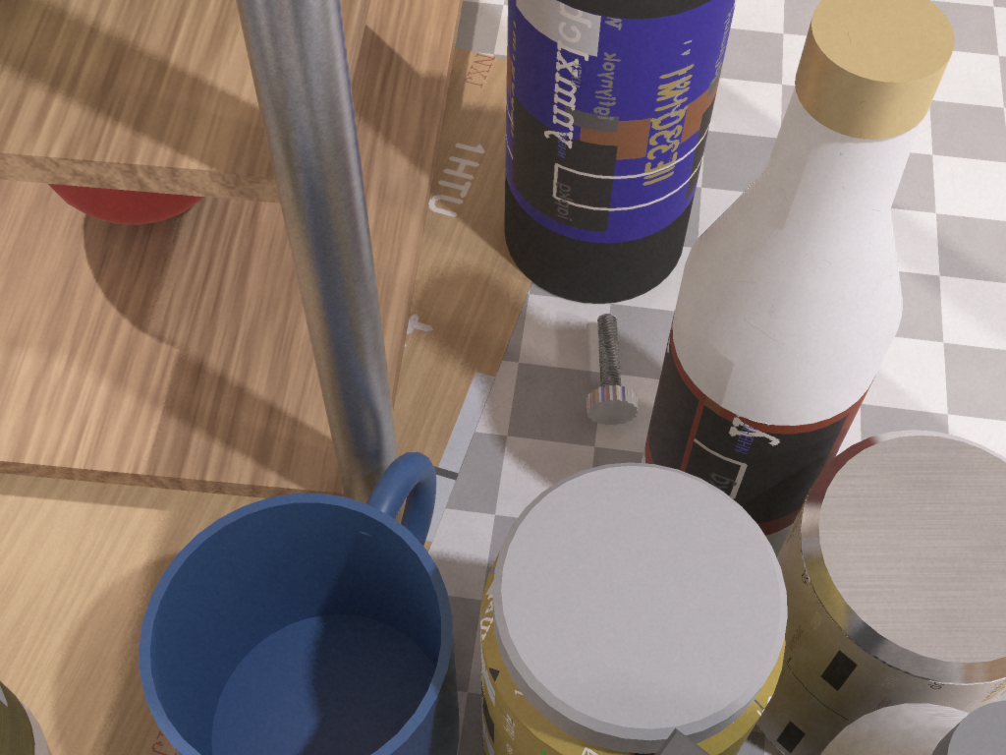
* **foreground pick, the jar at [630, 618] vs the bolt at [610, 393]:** The jar.
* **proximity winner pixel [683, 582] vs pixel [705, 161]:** Pixel [683, 582].
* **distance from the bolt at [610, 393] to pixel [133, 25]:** 216 mm.
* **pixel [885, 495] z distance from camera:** 342 mm.
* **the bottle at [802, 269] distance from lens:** 307 mm.
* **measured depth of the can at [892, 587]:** 328 mm.
